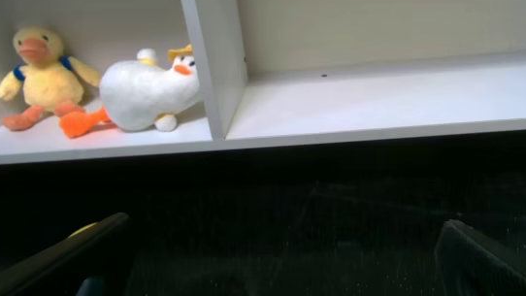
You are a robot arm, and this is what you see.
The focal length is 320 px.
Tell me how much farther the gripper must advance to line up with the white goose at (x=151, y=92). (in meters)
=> approximately 0.224 meters
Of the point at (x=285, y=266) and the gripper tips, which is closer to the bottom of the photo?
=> the point at (x=285, y=266)
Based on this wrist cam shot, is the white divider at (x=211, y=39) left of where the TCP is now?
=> yes
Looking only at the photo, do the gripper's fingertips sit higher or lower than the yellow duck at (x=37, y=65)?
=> lower
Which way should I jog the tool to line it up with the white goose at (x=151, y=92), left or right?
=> left
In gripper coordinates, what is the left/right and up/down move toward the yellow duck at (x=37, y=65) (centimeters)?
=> left: 31.7 centimeters / down: 4.8 centimeters
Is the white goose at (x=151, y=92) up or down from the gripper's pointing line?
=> down
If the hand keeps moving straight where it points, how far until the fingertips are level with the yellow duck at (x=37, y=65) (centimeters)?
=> approximately 30.2 centimeters
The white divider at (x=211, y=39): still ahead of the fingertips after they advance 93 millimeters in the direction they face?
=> yes
